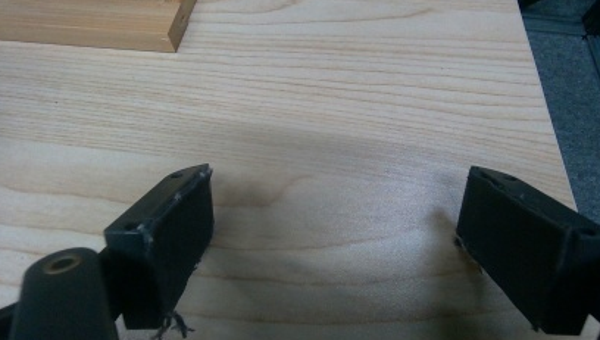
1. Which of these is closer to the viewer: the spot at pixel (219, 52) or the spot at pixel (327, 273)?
The spot at pixel (327, 273)
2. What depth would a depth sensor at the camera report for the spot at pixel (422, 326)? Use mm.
90 millimetres
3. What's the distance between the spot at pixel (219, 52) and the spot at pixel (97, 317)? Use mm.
119 millimetres
